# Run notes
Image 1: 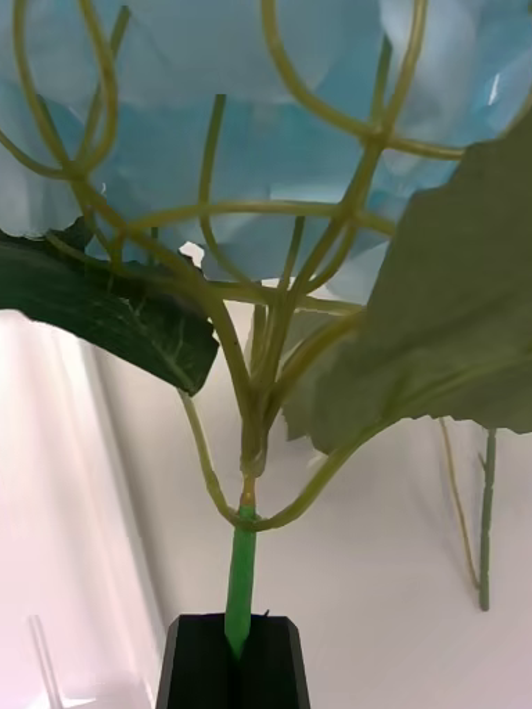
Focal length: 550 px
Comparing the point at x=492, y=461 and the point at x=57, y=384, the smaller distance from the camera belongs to the point at x=57, y=384.
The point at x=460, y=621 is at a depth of 38.7 centimeters.
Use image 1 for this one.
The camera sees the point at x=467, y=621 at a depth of 38.8 centimeters.
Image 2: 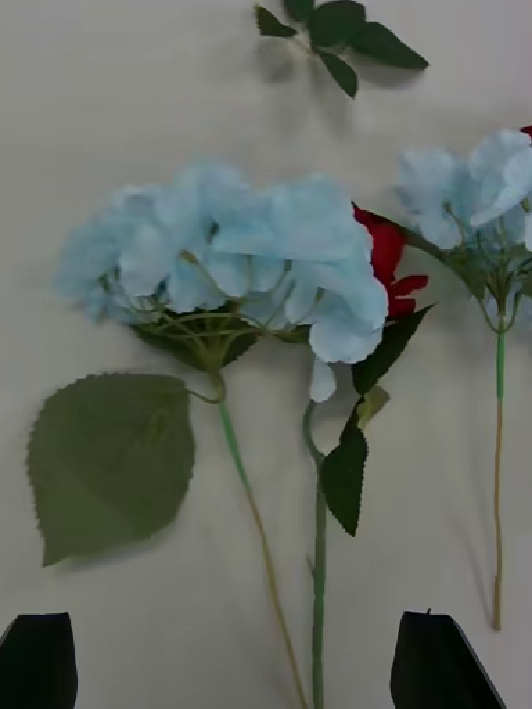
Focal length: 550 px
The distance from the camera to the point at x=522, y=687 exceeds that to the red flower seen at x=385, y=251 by 7.1 centimeters.
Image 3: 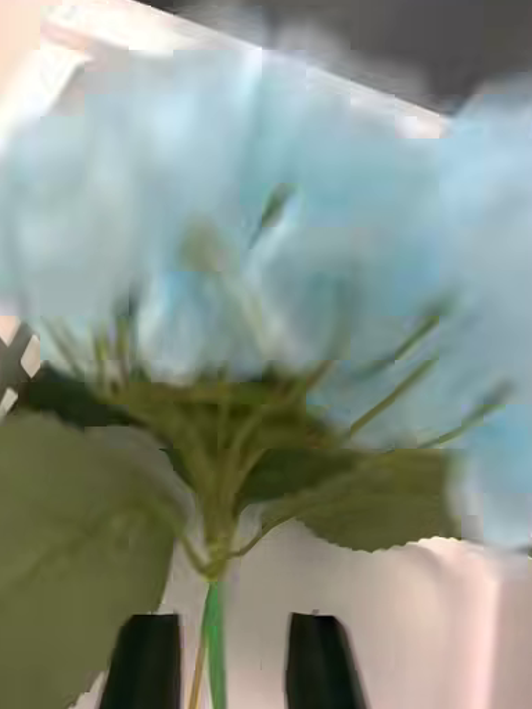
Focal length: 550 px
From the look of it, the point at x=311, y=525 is 24.7 centimeters from the camera.
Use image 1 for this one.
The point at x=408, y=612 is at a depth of 37.9 centimeters.
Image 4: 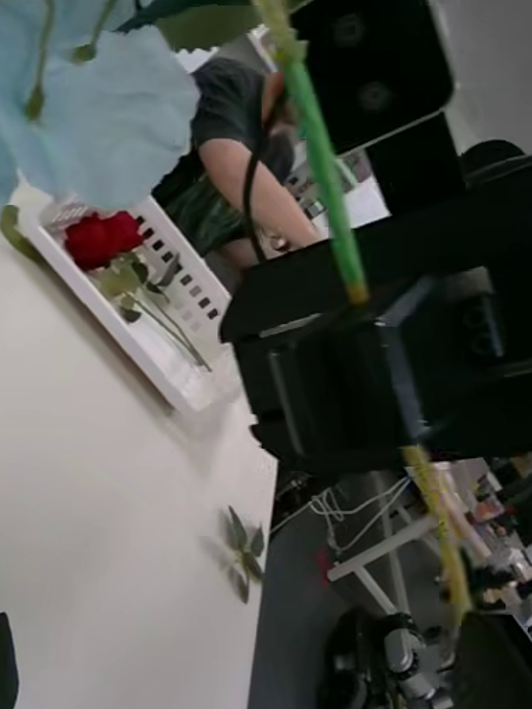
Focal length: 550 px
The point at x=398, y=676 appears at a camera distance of 212.2 centimeters.
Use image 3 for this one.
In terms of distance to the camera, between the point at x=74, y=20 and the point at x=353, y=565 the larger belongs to the point at x=74, y=20.
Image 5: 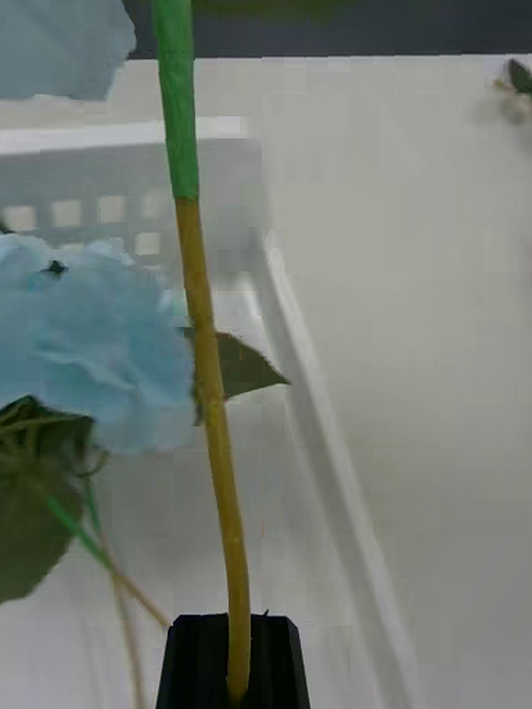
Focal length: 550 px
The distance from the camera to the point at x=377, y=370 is 41.3 centimeters.
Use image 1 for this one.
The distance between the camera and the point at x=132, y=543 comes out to 34.0 centimeters.
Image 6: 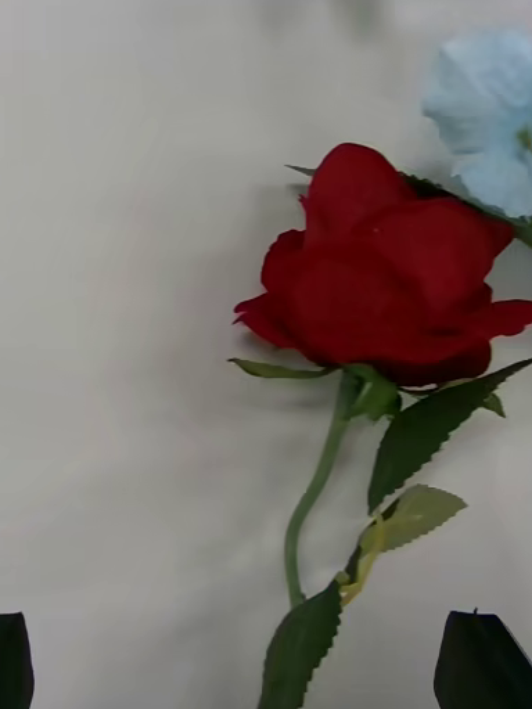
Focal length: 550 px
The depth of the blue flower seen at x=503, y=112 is 17.2 centimeters.
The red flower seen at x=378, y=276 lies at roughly 15.5 centimeters from the camera.
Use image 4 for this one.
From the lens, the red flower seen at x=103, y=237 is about 73.6 centimeters away.
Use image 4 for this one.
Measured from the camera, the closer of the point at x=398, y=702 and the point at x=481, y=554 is the point at x=398, y=702.
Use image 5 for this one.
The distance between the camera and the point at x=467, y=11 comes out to 183.9 centimeters.
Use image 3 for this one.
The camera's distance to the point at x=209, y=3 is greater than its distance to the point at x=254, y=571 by 114.9 centimeters.
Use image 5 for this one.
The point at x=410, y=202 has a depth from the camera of 47.6 centimeters.
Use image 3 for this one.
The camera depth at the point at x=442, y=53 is 148.2 centimeters.
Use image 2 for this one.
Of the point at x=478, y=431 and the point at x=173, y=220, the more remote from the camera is the point at x=478, y=431.
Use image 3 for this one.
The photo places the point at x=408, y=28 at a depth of 150.2 centimeters.
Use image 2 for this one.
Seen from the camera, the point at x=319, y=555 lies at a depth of 32.1 centimeters.
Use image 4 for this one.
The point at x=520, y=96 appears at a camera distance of 424.1 centimeters.
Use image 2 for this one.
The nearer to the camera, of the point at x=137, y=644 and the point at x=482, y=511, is the point at x=137, y=644.
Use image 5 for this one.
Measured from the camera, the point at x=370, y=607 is 33.2 centimeters away.
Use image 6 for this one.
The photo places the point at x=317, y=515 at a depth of 20.4 centimeters.
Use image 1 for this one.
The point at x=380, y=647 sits 37.4 centimeters from the camera.
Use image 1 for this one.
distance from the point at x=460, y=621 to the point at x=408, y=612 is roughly 4.1 centimeters
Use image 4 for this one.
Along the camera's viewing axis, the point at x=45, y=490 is 45.8 centimeters out.
